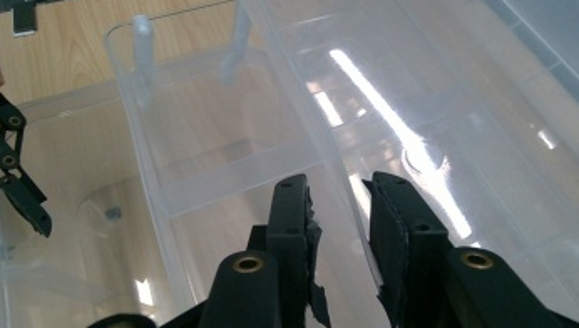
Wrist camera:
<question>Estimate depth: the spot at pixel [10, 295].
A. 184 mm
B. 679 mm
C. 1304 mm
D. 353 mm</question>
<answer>A. 184 mm</answer>
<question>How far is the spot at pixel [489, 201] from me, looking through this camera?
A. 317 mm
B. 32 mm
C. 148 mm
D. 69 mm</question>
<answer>A. 317 mm</answer>
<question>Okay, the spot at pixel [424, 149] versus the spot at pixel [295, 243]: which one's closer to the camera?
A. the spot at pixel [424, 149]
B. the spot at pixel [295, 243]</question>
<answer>B. the spot at pixel [295, 243]</answer>
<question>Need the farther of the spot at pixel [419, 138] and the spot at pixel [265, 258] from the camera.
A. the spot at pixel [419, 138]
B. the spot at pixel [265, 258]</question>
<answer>A. the spot at pixel [419, 138]</answer>
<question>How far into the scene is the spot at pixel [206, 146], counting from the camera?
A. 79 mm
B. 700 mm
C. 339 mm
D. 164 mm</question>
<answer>C. 339 mm</answer>
